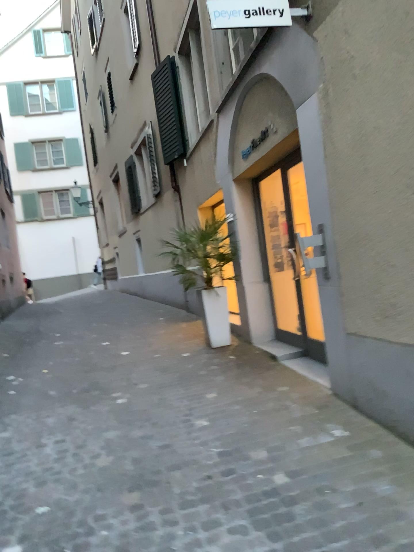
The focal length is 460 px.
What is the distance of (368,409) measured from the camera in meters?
2.92

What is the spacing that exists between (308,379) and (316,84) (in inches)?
93.4

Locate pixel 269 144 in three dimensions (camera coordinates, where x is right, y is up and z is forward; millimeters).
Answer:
(558, 1102, 4035)

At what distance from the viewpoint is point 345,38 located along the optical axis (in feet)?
8.93

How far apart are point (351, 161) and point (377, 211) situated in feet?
1.32

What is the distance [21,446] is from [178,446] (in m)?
1.16

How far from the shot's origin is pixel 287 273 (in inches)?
187

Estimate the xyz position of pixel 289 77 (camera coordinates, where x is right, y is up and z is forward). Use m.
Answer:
(0.63, 1.46, 3.49)

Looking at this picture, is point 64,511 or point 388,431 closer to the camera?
point 64,511

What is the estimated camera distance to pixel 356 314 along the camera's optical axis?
2975mm

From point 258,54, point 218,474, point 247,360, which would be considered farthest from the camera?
point 247,360

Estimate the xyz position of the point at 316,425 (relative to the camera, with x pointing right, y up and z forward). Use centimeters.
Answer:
(73, -102, 301)

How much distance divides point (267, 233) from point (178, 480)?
2958 millimetres

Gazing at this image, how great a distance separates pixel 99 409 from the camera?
376 centimetres

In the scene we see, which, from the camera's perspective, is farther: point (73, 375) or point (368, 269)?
point (73, 375)

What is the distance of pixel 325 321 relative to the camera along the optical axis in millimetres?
3420

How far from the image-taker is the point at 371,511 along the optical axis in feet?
6.78

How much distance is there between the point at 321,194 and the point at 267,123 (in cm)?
121

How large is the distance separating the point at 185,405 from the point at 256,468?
1175 mm

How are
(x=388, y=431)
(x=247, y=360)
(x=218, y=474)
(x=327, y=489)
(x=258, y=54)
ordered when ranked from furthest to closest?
1. (x=247, y=360)
2. (x=258, y=54)
3. (x=388, y=431)
4. (x=218, y=474)
5. (x=327, y=489)

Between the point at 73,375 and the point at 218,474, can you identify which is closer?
the point at 218,474

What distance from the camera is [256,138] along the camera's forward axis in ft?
14.5

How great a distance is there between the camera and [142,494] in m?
2.41
